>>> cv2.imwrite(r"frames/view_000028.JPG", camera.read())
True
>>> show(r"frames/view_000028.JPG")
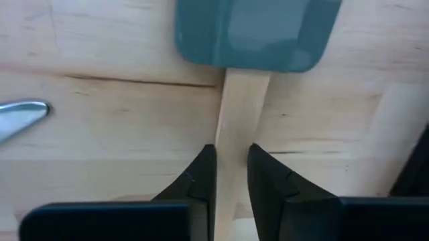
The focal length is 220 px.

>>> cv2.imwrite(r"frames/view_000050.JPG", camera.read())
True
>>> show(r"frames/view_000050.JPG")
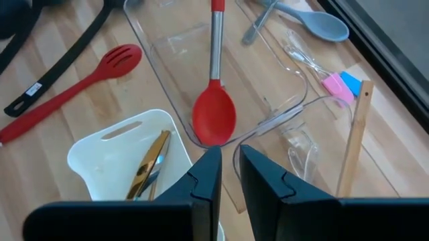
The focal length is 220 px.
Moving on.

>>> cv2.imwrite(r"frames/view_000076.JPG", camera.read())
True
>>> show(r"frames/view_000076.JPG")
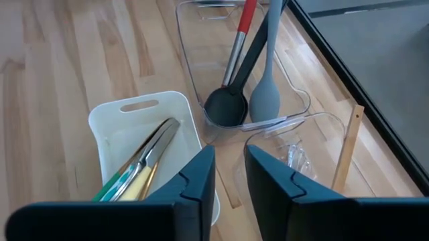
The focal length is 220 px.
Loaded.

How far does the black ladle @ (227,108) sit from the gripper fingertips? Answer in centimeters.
27.4 cm.
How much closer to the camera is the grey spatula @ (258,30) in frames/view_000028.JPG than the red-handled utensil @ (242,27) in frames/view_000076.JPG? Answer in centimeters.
32.4 cm.
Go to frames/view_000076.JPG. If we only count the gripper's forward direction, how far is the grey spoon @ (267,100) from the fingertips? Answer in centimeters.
28.4 cm.
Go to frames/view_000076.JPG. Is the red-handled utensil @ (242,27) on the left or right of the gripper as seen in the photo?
Right.
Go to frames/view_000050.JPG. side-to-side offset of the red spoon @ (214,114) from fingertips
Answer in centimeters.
Left: 1.0 cm.
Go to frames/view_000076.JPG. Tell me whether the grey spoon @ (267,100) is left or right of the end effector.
Right.
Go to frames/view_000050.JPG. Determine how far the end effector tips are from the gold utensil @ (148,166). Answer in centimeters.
23.9 cm.
